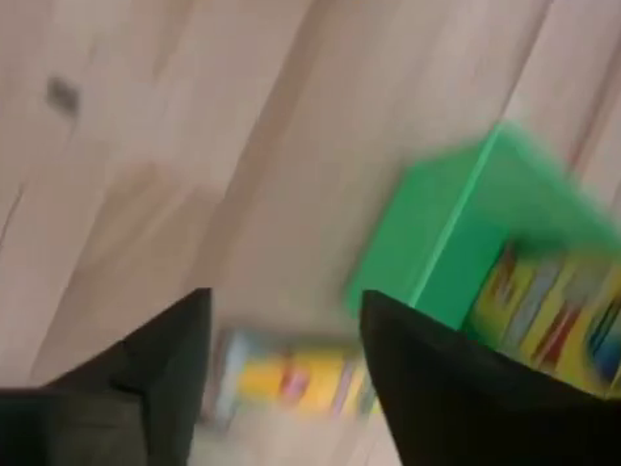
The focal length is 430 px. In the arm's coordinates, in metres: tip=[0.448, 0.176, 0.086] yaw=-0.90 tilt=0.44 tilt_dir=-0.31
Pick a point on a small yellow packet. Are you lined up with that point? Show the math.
Small yellow packet: at (289, 378)
Where the gripper would land: (204, 249)
Error right in the image: about 0.037 m
Error up in the image: about -0.061 m
Image right, in the arm's axes = (cos(yaw), sin(yaw)) = (cos(-0.90), sin(-0.90)) = (0.622, -0.783)
Image up, in the arm's axes = (-sin(yaw), cos(yaw)) = (0.783, 0.622)
Move = error right * image right + error up * image up = 0.037 * (0.622, -0.783) + (-0.061) * (0.783, 0.622) = (-0.025, -0.067) m
Goal = tip + move = (0.448, 0.176) + (-0.025, -0.067) = (0.423, 0.109) m
Distance to move = sqrt((-0.025)^2 + (-0.067)^2) = 0.072 m
Lined up (within 0.02 m)? 0.072 >= 0.02, so no
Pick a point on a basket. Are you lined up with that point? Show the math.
Basket: at (468, 256)
Where the gripper would land: (204, 249)
Error right in the image: about 0.165 m
Error up in the image: about -0.014 m
Image right, in the arm's axes = (cos(yaw), sin(yaw)) = (cos(-0.90), sin(-0.90)) = (0.622, -0.783)
Image up, in the arm's axes = (-sin(yaw), cos(yaw)) = (0.783, 0.622)
Move = error right * image right + error up * image up = 0.165 * (0.622, -0.783) + (-0.014) * (0.783, 0.622) = (0.092, -0.138) m
Goal = tip + move = (0.448, 0.176) + (0.092, -0.138) = (0.540, 0.038) m
Distance to move = sqrt(0.092^2 + (-0.138)^2) = 0.166 m
Lined up (within 0.02 m)? 0.166 >= 0.02, so no
